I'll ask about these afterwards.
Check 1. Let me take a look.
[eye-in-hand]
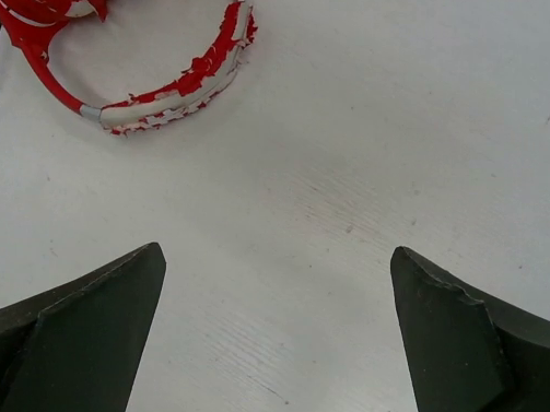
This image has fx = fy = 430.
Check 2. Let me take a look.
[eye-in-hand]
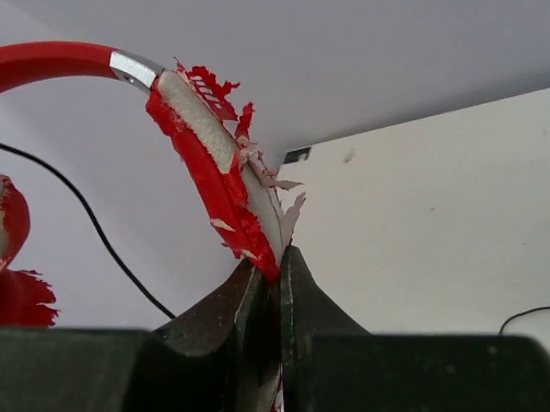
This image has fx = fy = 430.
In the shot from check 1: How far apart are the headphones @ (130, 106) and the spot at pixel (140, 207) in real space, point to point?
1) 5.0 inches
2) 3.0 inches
2
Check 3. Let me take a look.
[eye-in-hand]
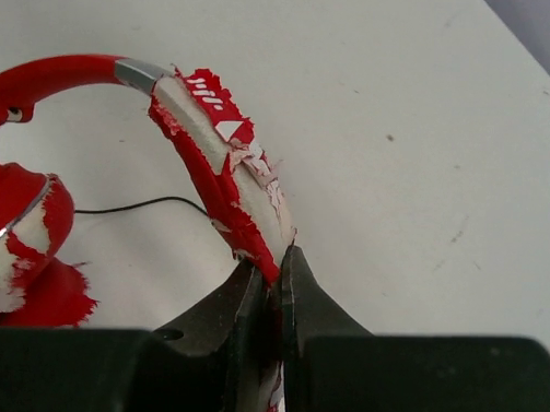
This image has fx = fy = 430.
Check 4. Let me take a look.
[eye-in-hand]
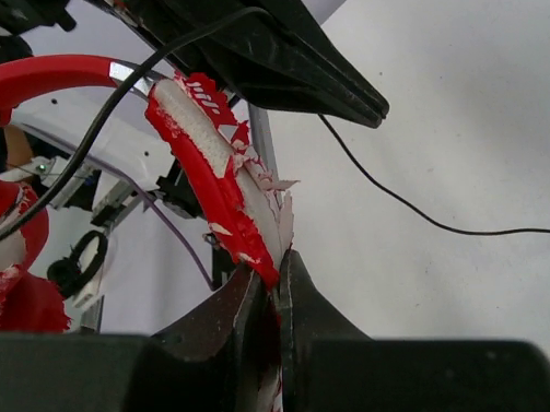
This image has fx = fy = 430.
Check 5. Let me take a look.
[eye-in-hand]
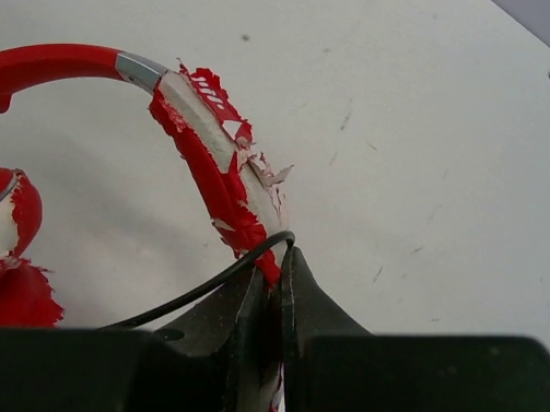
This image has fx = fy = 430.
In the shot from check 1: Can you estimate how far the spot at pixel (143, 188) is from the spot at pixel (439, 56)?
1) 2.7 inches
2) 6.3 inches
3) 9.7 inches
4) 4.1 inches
3
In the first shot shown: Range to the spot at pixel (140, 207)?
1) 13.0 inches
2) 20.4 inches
1
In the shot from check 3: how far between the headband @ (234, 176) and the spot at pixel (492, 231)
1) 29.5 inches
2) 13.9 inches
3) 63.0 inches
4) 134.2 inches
2
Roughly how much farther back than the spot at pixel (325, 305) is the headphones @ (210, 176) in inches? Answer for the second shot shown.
0.9 inches.
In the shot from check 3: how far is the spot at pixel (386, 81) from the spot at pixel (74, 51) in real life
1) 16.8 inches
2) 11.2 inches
2
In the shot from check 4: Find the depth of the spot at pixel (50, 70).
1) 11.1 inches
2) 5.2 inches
2
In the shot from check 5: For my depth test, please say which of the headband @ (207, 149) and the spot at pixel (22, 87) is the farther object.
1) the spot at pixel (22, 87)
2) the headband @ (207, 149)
1
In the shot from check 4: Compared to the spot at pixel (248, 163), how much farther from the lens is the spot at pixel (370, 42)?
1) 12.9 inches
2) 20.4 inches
2
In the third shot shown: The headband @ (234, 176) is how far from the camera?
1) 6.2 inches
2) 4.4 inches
2
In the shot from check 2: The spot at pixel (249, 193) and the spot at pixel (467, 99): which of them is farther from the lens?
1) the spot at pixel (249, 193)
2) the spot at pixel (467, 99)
2
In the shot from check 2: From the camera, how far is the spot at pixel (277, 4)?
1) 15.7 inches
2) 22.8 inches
2
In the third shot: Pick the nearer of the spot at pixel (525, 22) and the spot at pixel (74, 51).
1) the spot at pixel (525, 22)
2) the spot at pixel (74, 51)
2
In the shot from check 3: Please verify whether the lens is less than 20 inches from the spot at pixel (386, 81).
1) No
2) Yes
2
